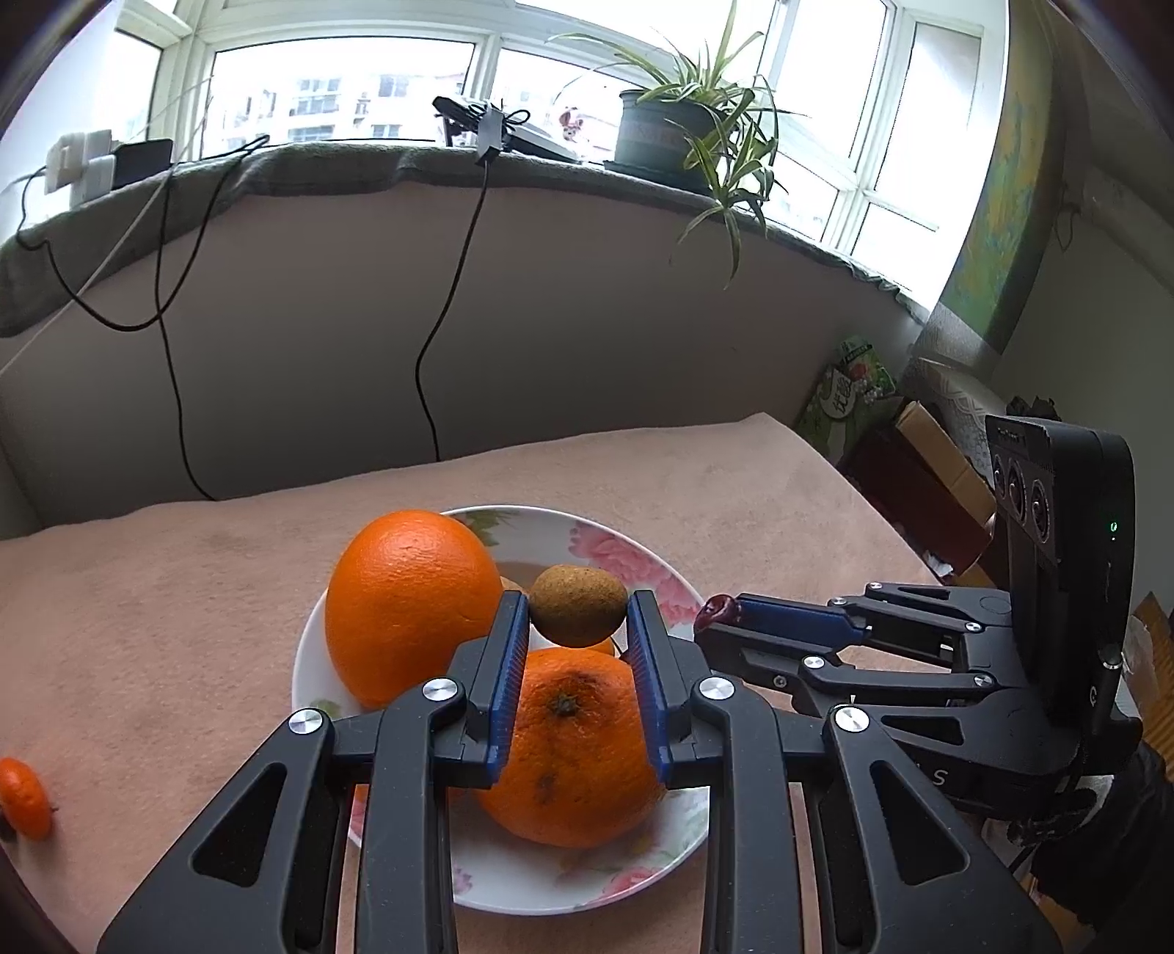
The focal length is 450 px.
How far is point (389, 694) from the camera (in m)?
0.121
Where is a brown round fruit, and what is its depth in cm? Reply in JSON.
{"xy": [578, 606], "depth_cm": 11.7}
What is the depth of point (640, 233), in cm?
38.7
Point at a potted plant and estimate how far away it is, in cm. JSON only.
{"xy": [661, 133], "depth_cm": 36.6}
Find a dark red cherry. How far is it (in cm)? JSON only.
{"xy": [716, 610], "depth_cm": 16.8}
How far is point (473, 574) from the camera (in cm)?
14.1
